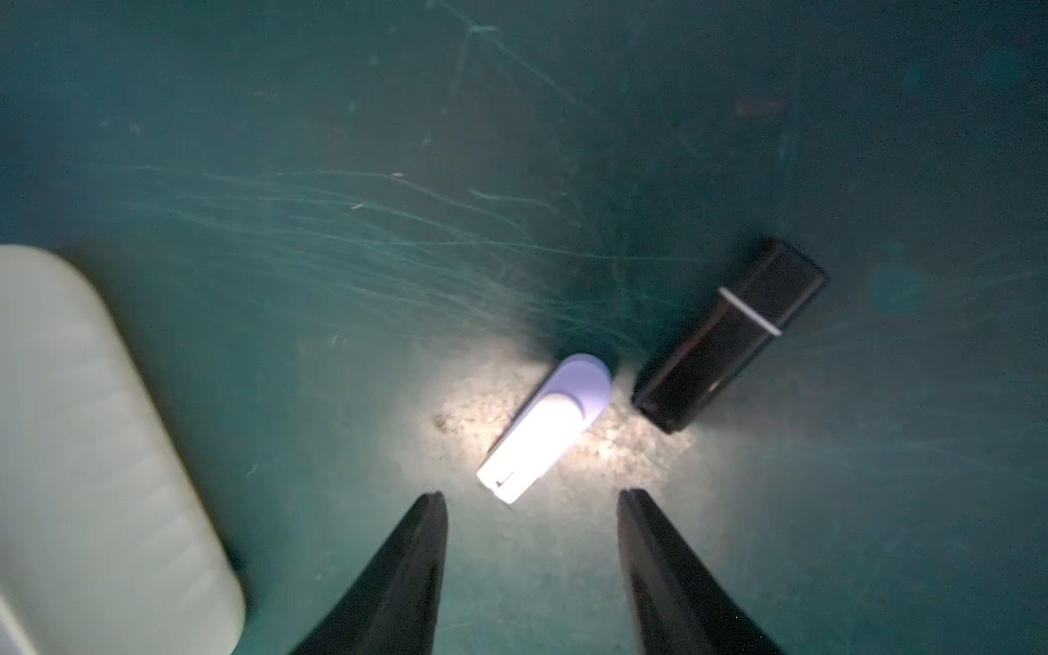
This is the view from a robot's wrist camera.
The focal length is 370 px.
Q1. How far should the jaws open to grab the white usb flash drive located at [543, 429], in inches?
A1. Just about 0.8 inches.

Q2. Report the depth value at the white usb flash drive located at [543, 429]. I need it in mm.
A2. Approximately 121 millimetres.

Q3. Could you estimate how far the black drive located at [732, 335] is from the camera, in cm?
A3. Somewhere near 9.9 centimetres.

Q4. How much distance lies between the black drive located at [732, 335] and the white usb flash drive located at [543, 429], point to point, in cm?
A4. About 6.2 centimetres.

